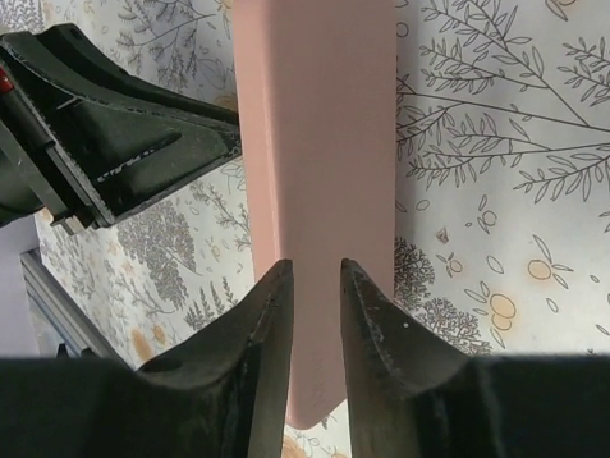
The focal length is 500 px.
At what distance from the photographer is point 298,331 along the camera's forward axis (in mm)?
177

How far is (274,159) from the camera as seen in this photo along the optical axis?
0.487 feet

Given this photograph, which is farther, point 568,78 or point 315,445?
point 315,445

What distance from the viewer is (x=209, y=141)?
0.25 metres

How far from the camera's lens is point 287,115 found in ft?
0.48

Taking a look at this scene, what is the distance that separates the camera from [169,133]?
25.2 cm

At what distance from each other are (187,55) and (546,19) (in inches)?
8.31

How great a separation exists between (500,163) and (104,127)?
7.39 inches

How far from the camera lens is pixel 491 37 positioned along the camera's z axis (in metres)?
0.17

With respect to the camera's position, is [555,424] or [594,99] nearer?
[555,424]

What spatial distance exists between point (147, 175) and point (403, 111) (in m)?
0.14

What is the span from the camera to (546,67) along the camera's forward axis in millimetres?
162

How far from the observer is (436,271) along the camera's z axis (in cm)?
22.1

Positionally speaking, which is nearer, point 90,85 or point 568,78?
point 568,78

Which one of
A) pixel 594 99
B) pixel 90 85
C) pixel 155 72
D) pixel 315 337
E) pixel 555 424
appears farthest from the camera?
pixel 155 72

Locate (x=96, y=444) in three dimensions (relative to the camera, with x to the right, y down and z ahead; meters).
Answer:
(-0.013, 0.013, 0.031)

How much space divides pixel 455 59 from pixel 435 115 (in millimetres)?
23

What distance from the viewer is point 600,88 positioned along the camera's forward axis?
152 millimetres

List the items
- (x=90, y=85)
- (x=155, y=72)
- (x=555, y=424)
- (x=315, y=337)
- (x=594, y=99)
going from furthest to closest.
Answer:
(x=155, y=72) > (x=90, y=85) > (x=315, y=337) > (x=594, y=99) > (x=555, y=424)

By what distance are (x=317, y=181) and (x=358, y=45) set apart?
47mm

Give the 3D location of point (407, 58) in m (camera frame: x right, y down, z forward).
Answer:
(0.041, -0.069, 0.197)

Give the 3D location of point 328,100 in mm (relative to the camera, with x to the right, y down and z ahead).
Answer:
(7, -41, 158)
